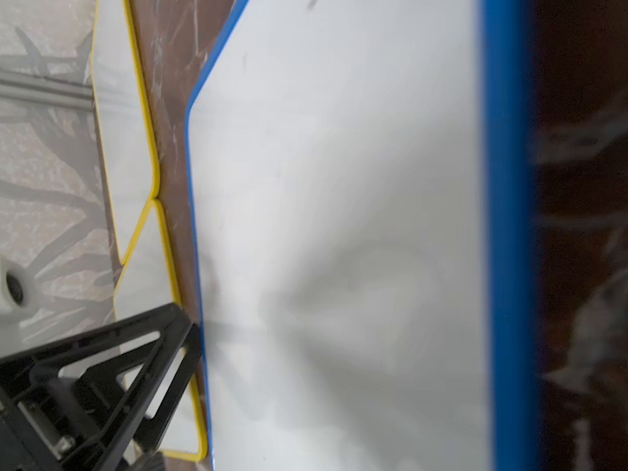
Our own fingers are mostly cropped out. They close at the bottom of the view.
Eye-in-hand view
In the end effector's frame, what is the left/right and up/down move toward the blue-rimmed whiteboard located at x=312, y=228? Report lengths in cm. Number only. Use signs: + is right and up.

[0.3, 4.4]

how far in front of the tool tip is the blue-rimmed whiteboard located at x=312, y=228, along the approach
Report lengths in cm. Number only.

6.3

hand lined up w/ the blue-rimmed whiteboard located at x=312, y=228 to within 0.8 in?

nope

